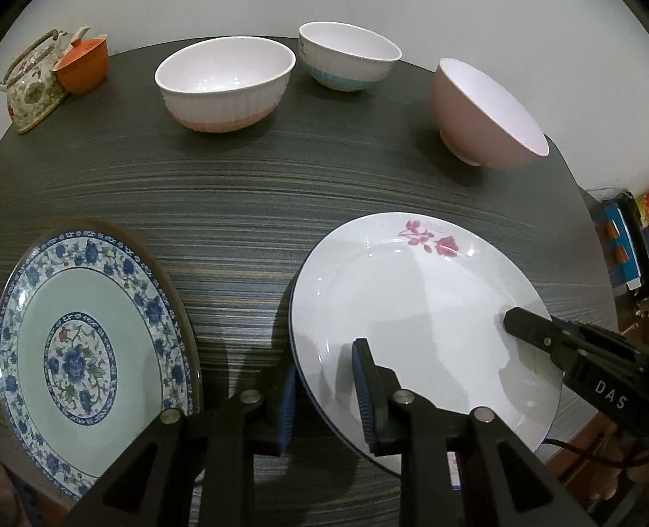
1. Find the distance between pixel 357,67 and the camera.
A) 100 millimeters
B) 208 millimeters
B)
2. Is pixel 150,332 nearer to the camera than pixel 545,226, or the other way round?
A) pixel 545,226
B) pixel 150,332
B)
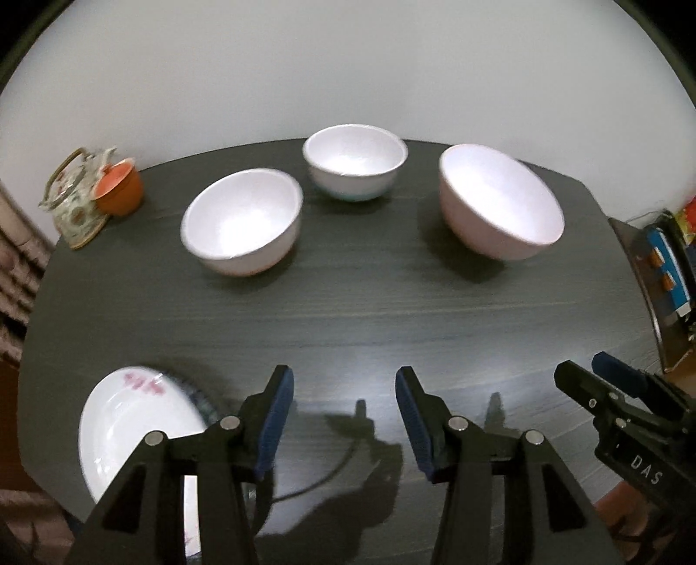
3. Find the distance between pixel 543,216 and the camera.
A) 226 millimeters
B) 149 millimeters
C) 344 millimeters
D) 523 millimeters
A)
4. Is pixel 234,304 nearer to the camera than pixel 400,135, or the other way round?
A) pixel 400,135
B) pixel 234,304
B)
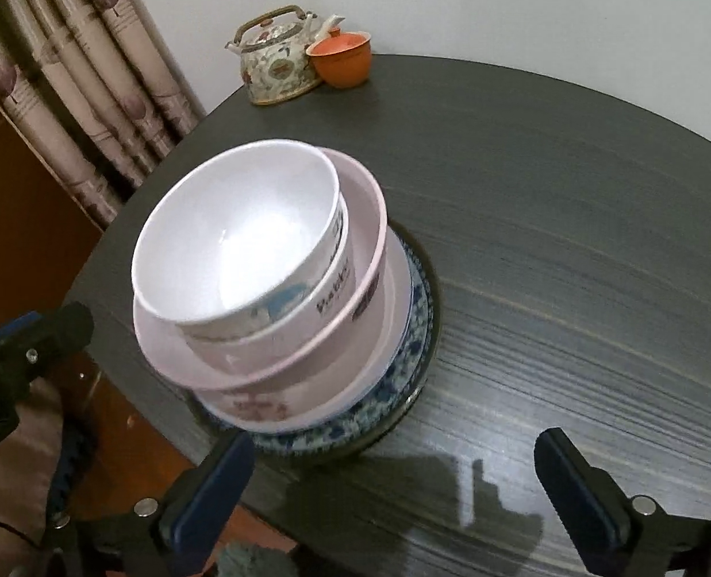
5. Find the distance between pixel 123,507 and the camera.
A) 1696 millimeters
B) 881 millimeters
B)
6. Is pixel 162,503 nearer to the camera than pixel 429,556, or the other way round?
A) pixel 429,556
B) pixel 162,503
B)
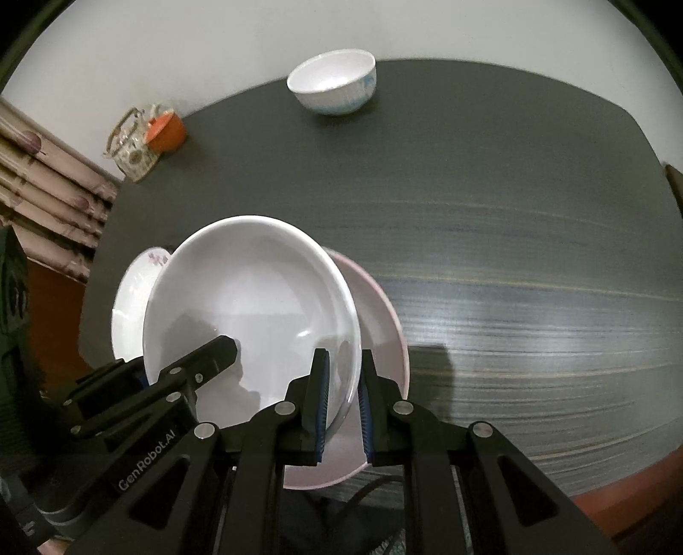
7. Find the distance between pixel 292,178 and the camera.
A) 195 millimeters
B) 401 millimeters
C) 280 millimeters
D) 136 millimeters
C)
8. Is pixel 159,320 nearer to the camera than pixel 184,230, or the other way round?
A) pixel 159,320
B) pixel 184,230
A)
